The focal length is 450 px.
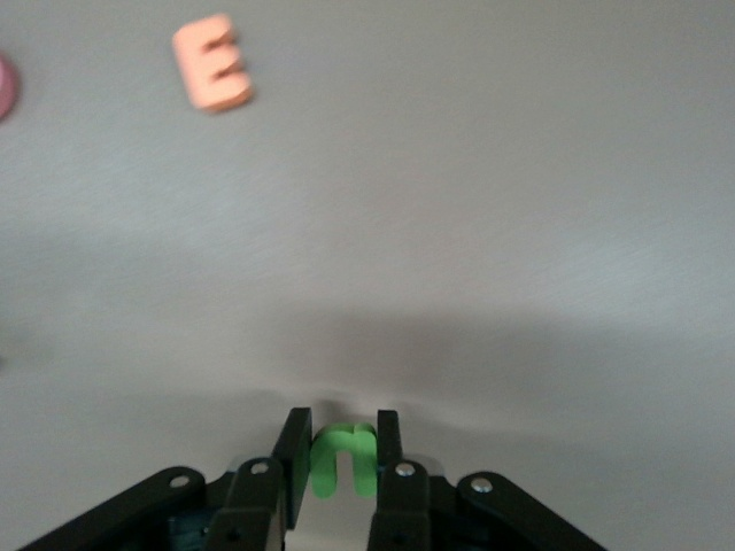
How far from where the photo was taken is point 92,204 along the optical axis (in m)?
0.172

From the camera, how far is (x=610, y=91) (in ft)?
0.578

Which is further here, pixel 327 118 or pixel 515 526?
pixel 327 118

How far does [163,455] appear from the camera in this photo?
176mm

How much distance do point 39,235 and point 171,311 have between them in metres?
0.059

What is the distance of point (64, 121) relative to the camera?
0.171 meters

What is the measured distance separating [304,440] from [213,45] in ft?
0.484

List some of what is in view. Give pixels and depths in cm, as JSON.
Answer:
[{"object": "small green letter", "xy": [365, 455], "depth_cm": 15.2}]

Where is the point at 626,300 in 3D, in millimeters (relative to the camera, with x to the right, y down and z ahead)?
(104, 8, 179)

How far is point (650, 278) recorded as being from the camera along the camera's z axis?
0.179 metres

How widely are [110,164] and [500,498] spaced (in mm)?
176

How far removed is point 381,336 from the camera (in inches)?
6.95

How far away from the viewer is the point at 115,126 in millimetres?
171

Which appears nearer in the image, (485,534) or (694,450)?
(485,534)

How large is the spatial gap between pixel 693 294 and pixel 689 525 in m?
0.096

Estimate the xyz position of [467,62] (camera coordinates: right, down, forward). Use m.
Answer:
(0.038, -0.086, 0.174)

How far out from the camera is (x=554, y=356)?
17.9 cm
